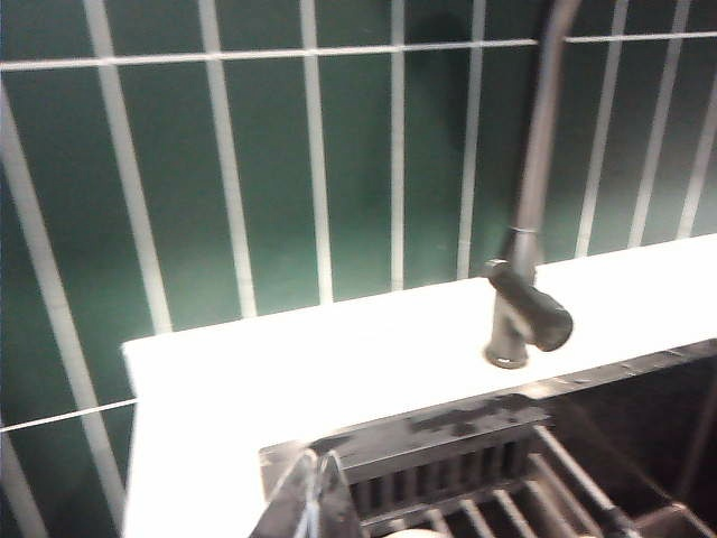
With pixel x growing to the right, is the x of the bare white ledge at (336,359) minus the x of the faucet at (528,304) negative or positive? negative
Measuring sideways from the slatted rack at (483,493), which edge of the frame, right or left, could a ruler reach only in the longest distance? left
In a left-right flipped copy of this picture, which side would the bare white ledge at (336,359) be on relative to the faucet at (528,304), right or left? right
